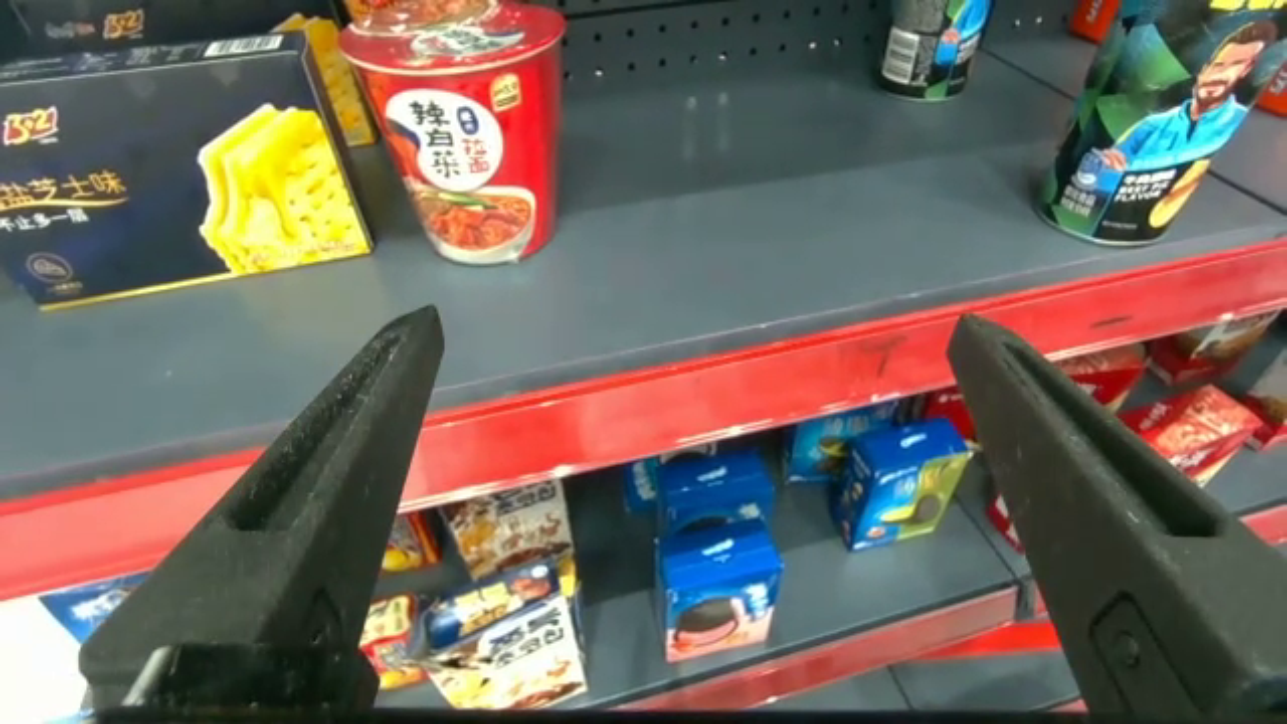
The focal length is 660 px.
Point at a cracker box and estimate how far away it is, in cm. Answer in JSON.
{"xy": [171, 171], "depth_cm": 29.7}
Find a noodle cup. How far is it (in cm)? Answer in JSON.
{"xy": [459, 121], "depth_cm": 28.1}
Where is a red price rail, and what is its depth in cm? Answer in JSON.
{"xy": [805, 373], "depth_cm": 30.3}
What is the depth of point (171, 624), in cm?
6.7
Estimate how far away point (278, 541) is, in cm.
7.7
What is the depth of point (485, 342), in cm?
29.0
